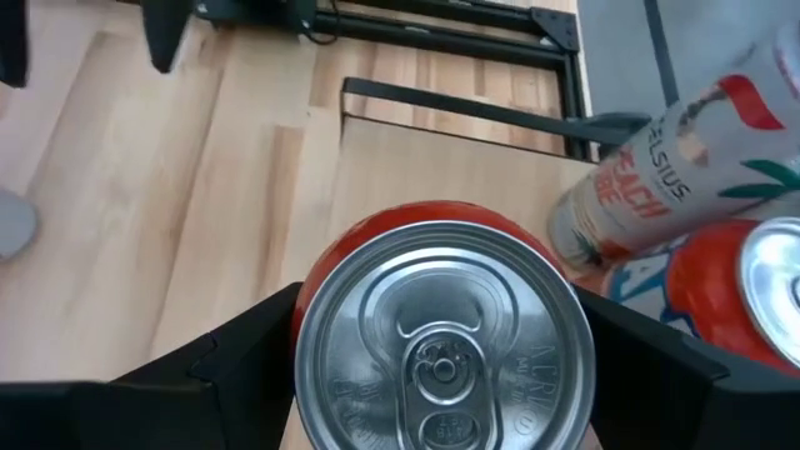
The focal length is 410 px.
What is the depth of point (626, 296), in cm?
16.6
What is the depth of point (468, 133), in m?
0.450
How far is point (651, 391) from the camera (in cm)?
6.9
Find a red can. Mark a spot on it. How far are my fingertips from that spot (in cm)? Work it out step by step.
Where the fingertips would meet: pixel (436, 297), depth ~ 10.9 cm
Red can: pixel (444, 330), depth ~ 7.5 cm
Ahead = object depth - fingertip depth = 7.5 - 10.9 = -3.4 cm
Right of the fingertips ~ -0.2 cm
Down from the fingertips ~ 0.0 cm
Total distance = sqrt(ahead**2 + right**2 + down**2) = sqrt((-3.4)**2 + (-0.2)**2 + 0.0**2) = 3.4 cm
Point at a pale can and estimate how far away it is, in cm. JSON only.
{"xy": [675, 176], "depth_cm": 16.4}
